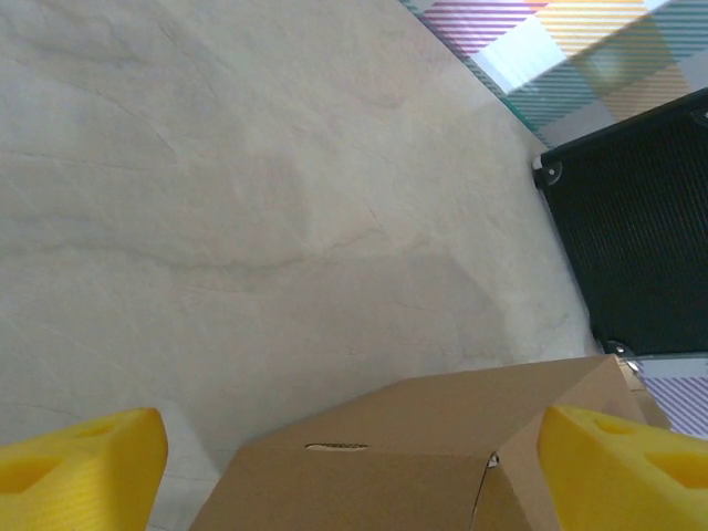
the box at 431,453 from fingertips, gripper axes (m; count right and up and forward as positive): [0.03, -0.05, 0.03]
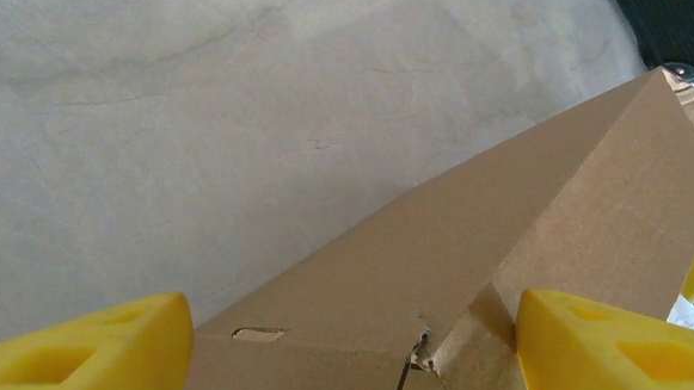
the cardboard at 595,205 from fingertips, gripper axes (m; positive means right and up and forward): [0.06, 0.00, 0.03]
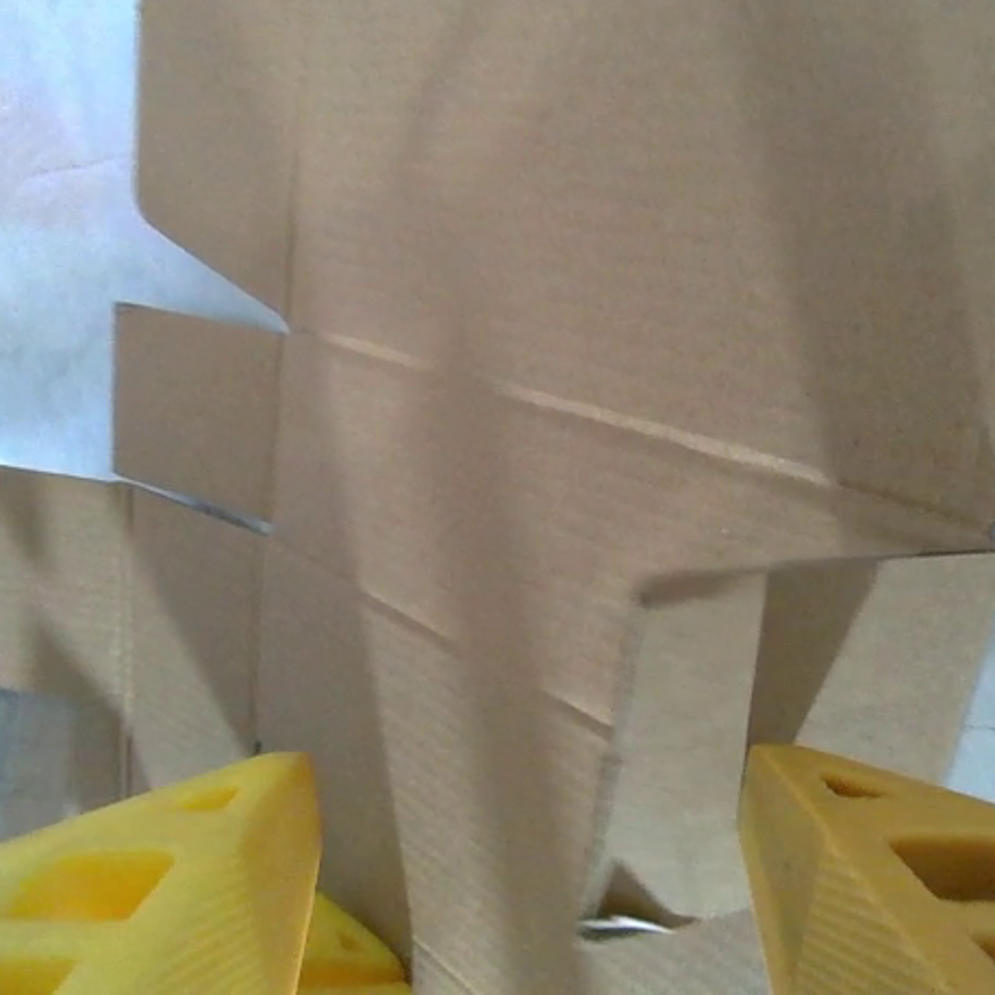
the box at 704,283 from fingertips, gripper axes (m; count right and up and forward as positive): [0.03, 0.04, 0.05]
